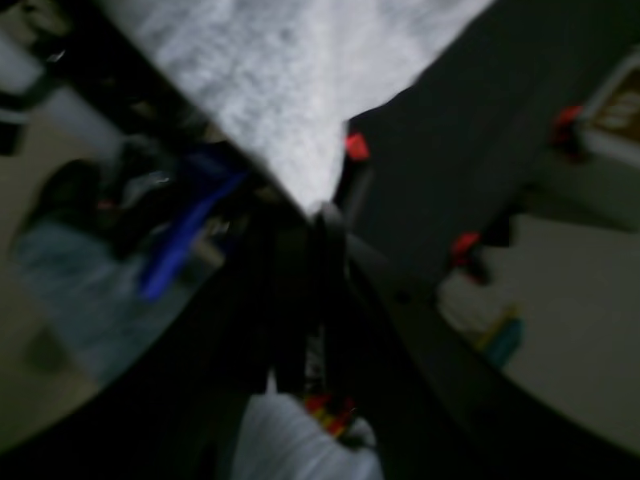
Question: How far would I have to move to get from the spot at (532, 223) to the spot at (491, 320) in a straight line? Answer in m.
Answer: About 0.5 meters.

Question: 5 meters — is the spot at (491, 320) closer than that to the camera?
Answer: Yes

Question: Does the spot at (638, 368) fall at a range of less than 0.9 meters from the camera?
Answer: No

Question: How far is the spot at (517, 106) from where the picture was taken? Answer in m.
Answer: Roughly 0.5 meters from the viewpoint.

